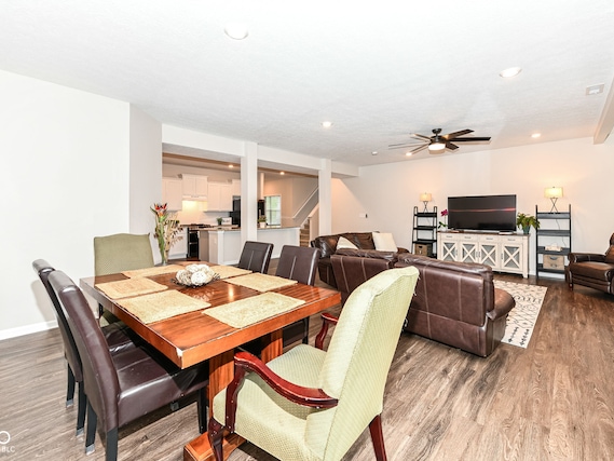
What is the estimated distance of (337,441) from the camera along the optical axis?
3.50 ft

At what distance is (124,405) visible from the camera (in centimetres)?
128

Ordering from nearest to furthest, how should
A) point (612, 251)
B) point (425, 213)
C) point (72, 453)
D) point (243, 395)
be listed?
point (243, 395), point (72, 453), point (612, 251), point (425, 213)

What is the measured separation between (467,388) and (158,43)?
3.53 metres

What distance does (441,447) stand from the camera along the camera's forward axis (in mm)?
1598

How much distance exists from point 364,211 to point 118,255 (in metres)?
6.75

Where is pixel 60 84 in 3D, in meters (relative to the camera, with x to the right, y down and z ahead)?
(-2.58, -1.53, 3.12)

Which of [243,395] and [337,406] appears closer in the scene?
[337,406]

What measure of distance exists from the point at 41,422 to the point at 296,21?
305cm

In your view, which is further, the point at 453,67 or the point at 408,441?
the point at 453,67

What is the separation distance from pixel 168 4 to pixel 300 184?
8953 millimetres

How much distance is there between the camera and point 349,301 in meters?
0.99

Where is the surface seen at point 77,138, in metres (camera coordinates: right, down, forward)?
(-2.53, -1.01, 3.28)

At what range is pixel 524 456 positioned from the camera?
5.03 ft

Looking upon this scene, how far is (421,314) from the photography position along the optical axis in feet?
9.23

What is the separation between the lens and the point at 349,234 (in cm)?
597

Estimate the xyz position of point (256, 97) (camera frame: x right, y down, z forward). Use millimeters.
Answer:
(-588, -1546, 3435)

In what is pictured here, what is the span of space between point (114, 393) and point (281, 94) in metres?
3.11

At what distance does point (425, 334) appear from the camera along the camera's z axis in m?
2.84

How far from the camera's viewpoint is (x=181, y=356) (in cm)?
111

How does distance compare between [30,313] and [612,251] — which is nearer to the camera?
[30,313]

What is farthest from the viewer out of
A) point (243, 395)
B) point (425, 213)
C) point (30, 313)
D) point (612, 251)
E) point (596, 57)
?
point (425, 213)

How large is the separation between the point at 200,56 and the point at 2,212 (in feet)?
8.02
